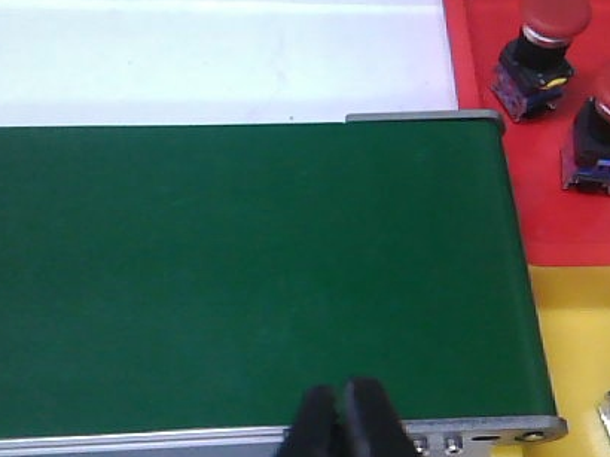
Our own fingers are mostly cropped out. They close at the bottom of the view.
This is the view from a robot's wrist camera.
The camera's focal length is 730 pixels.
[request] Is the red button @ 555,11 at a distance of less than 20 cm from the tips of the gripper fingers?
[reply] No.
